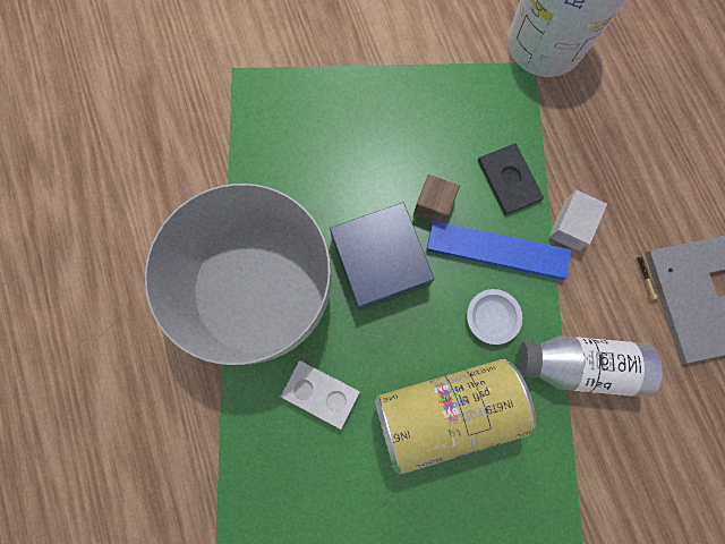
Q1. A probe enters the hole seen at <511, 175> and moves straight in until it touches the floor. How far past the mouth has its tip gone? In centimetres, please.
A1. ~0.6 cm

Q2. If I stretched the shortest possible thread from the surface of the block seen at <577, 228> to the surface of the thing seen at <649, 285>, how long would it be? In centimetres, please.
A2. ~5.2 cm

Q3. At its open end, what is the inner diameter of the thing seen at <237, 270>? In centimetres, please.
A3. ~14.3 cm

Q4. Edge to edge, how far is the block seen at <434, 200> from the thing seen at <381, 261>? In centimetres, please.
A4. ~1.1 cm

